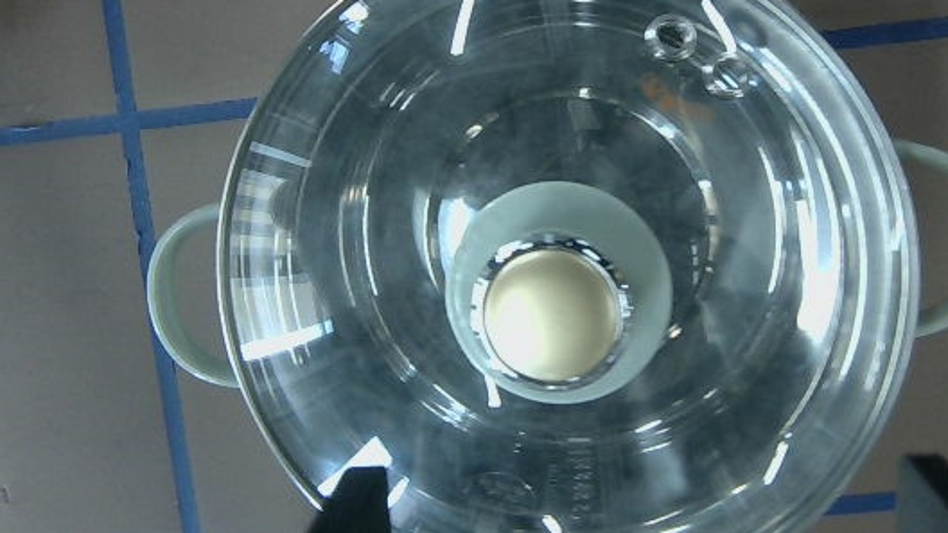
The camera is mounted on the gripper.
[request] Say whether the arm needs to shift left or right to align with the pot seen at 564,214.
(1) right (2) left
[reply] (2) left
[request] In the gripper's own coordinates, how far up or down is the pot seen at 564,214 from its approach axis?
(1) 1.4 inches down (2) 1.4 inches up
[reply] (2) 1.4 inches up
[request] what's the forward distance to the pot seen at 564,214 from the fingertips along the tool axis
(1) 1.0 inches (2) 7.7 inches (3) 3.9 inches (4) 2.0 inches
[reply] (3) 3.9 inches
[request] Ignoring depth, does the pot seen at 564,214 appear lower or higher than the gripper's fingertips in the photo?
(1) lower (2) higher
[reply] (2) higher
